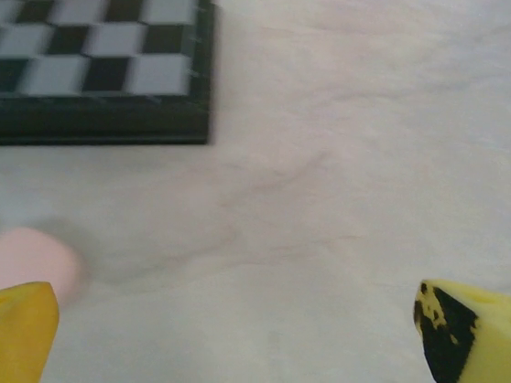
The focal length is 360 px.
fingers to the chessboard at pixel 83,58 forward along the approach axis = 22 cm
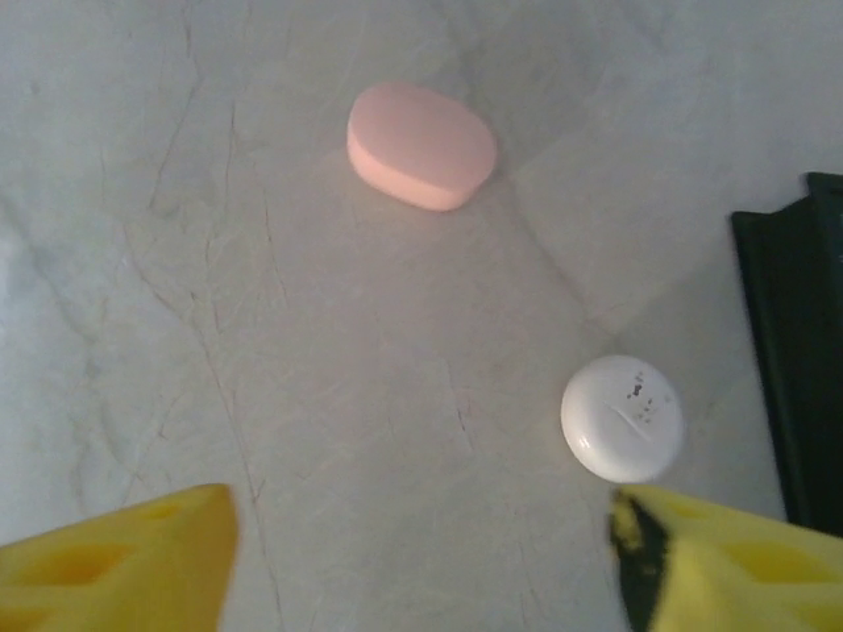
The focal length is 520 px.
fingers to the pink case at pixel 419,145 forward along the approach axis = 14 cm
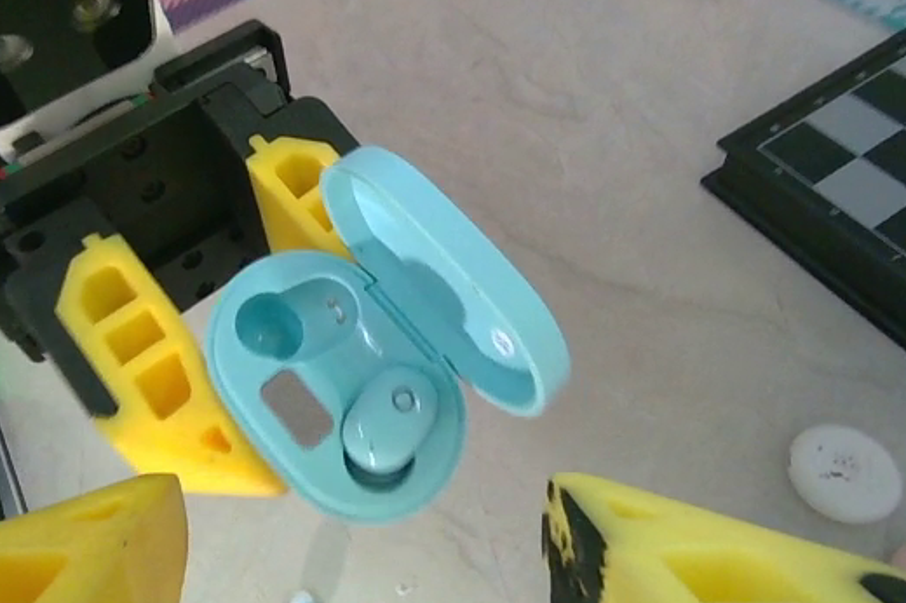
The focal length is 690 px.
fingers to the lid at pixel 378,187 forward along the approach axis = 4 cm
